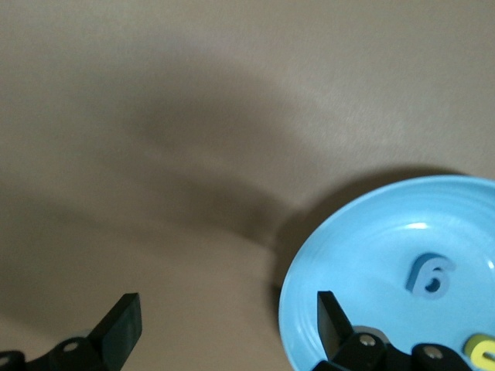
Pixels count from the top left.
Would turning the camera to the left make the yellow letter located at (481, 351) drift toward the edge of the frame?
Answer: Yes
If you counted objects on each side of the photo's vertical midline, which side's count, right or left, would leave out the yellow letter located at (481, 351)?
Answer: Left
